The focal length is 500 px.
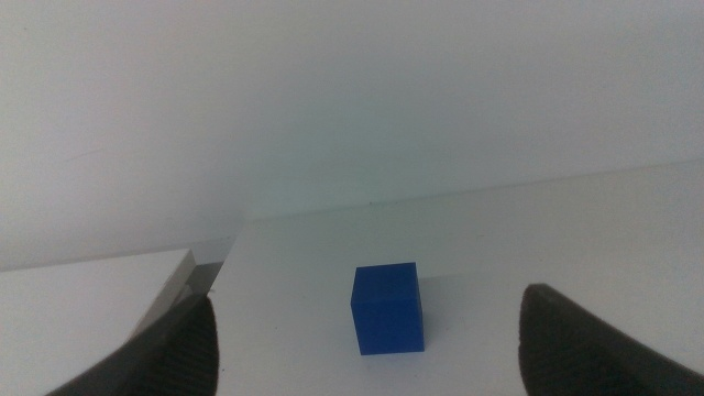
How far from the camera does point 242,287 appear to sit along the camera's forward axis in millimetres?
520

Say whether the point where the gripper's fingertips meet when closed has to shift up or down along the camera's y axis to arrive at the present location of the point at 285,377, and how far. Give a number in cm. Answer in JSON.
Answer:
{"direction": "down", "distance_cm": 10.9}

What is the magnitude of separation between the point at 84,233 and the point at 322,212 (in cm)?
33.3

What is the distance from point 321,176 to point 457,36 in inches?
9.11

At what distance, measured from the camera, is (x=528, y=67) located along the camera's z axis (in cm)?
56.5

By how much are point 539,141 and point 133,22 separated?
490 millimetres

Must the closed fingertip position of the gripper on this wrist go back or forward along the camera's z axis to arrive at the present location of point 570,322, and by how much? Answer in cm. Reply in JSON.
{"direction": "back", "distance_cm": 2.5}

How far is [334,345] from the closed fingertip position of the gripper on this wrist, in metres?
0.31

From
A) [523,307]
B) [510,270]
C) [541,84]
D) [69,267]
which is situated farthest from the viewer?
[69,267]

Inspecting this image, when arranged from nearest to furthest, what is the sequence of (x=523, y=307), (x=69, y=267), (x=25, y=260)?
(x=523, y=307) < (x=69, y=267) < (x=25, y=260)

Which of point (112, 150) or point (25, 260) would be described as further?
point (25, 260)

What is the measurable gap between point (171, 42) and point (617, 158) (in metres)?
0.55

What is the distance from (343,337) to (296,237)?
20.4 cm

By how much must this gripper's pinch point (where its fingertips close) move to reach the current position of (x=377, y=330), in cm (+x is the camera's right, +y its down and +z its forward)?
(1.6, 7.0, 26.2)

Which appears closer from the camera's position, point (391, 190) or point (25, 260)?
point (391, 190)

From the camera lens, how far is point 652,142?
23.49 inches

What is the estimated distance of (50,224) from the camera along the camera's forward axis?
685mm

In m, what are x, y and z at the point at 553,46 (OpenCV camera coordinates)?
(0.224, -0.168, 0.554)

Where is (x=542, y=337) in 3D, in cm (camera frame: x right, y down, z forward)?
(4.0, 2.9, 10.5)

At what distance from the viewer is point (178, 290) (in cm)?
57.1

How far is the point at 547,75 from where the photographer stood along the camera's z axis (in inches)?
22.37

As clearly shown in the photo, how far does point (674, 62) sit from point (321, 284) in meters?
0.46

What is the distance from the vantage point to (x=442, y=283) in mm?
466

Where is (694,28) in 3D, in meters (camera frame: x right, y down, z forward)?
(0.371, -0.184, 0.538)

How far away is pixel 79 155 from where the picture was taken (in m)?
0.64

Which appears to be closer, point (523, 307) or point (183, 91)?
point (523, 307)

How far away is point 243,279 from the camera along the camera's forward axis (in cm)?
53.3
